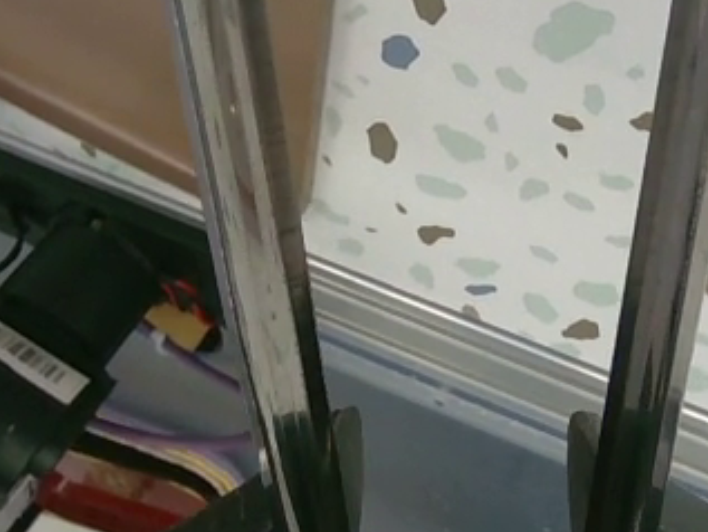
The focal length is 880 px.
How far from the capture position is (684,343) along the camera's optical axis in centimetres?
7.3

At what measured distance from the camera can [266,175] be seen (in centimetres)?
7.6

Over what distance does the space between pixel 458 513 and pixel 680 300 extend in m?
0.513

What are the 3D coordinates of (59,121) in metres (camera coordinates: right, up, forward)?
(-0.130, 0.064, 0.418)

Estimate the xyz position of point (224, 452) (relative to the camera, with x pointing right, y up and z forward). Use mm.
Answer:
(-94, -137, 656)

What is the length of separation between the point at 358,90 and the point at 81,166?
0.636 feet

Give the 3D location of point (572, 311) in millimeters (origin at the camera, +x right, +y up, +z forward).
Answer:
(89, -19, 351)

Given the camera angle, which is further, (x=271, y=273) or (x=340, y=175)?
(x=340, y=175)

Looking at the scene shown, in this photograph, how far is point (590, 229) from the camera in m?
0.310

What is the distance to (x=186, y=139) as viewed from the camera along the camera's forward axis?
39.0cm

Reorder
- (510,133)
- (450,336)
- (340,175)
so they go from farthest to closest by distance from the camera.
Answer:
(450,336), (340,175), (510,133)

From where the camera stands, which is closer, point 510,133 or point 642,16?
point 642,16

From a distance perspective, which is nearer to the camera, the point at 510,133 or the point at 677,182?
the point at 677,182

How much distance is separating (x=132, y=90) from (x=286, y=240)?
1.056 feet

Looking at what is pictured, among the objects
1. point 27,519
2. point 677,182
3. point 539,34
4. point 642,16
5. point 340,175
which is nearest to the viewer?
point 677,182

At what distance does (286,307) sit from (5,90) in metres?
0.380

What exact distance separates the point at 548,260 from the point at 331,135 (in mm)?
95

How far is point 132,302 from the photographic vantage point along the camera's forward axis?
45.6 centimetres

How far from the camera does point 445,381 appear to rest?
1.437 feet

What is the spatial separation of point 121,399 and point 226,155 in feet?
2.063

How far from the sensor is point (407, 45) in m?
0.289

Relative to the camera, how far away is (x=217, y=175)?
75mm

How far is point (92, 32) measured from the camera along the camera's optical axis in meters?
0.364
